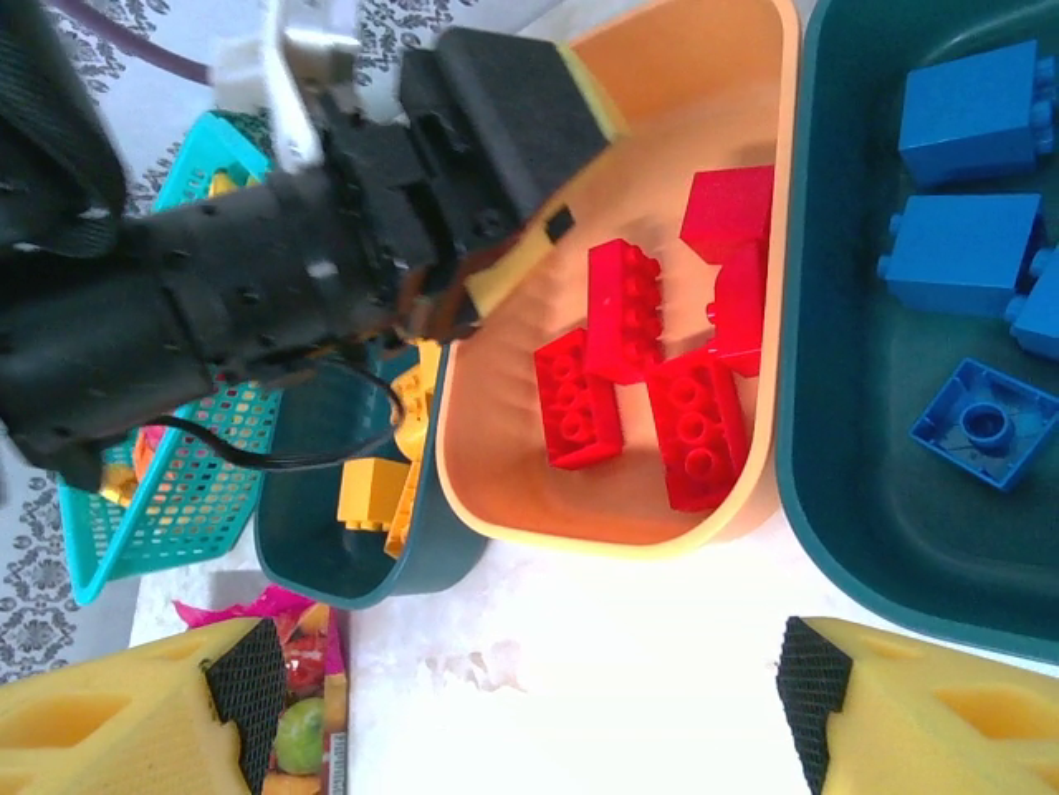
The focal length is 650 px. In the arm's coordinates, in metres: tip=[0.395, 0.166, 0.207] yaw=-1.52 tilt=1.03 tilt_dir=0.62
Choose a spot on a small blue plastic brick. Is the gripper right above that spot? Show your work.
Small blue plastic brick: pixel (987, 423)
Spot straight below the gripper: (890, 646)
Gap right in the picture ≈ 0.046 m
Gap up in the picture ≈ 0.068 m
Picture right, in the arm's axes = (cos(yaw), sin(yaw)) = (cos(-1.52), sin(-1.52)) = (0.051, -0.999)
Picture up, in the arm's axes = (-sin(yaw), cos(yaw)) = (0.999, 0.051)
Move = gap right × picture right + gap up × picture up = 0.046 × (0.051, -0.999) + 0.068 × (0.999, 0.051) = (0.070, -0.042) m
Goal = tip + move = (0.395, 0.166) + (0.070, -0.042) = (0.465, 0.124) m
Distance to move = √(0.070² + (-0.042)²) = 0.082 m
Lined up (within 0.02 m)? 0.082 ≥ 0.02, so no
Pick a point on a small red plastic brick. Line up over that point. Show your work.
Small red plastic brick: pixel (579, 404)
Spot straight below the gripper: (890, 646)
Gap right in the picture ≈ -0.113 m
Gap up in the picture ≈ 0.111 m
Picture right, in the arm's axes = (cos(yaw), sin(yaw)) = (cos(-1.52), sin(-1.52)) = (0.051, -0.999)
Picture up, in the arm's axes = (-sin(yaw), cos(yaw)) = (0.999, 0.051)
Move = gap right × picture right + gap up × picture up = -0.113 × (0.051, -0.999) + 0.111 × (0.999, 0.051) = (0.105, 0.119) m
Goal = tip + move = (0.395, 0.166) + (0.105, 0.119) = (0.500, 0.285) m
Distance to move = √(0.105² + 0.119²) = 0.159 m
Lined up before moving (within 0.02 m)? 0.159 ≥ 0.02, so no
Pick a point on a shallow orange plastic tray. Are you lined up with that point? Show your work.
Shallow orange plastic tray: pixel (700, 73)
Spot straight below the gripper: (890, 646)
Gap right in the picture ≈ -0.027 m
Gap up in the picture ≈ 0.256 m
Picture right, in the arm's axes = (cos(yaw), sin(yaw)) = (cos(-1.52), sin(-1.52)) = (0.051, -0.999)
Picture up, in the arm's axes = (-sin(yaw), cos(yaw)) = (0.999, 0.051)
Move = gap right × picture right + gap up × picture up = -0.027 × (0.051, -0.999) + 0.256 × (0.999, 0.051) = (0.254, 0.040) m
Goal = tip + move = (0.395, 0.166) + (0.254, 0.040) = (0.649, 0.206) m
Distance to move = √(0.254² + 0.040²) = 0.257 m
Lined up (within 0.02 m)? 0.257 ≥ 0.02, so no
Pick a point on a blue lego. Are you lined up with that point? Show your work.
Blue lego: pixel (962, 255)
Spot straight below the gripper: (890, 646)
Gap right in the picture ≈ 0.052 m
Gap up in the picture ≈ 0.121 m
Picture right, in the arm's axes = (cos(yaw), sin(yaw)) = (cos(-1.52), sin(-1.52)) = (0.051, -0.999)
Picture up, in the arm's axes = (-sin(yaw), cos(yaw)) = (0.999, 0.051)
Move = gap right × picture right + gap up × picture up = 0.052 × (0.051, -0.999) + 0.121 × (0.999, 0.051) = (0.124, -0.046) m
Goal = tip + move = (0.395, 0.166) + (0.124, -0.046) = (0.519, 0.120) m
Distance to move = √(0.124² + (-0.046)²) = 0.132 m
Lined up (within 0.02 m)? 0.132 ≥ 0.02, so no
